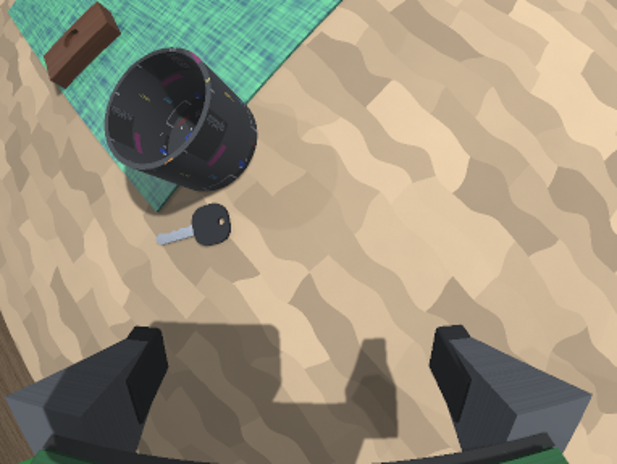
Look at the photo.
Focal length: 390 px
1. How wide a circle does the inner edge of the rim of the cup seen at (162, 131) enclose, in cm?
5.6
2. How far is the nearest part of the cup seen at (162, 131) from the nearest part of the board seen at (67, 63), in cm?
10.0
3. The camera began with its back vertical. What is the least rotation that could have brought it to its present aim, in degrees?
76
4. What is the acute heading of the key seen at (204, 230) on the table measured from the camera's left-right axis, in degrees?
14
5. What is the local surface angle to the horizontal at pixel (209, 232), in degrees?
1
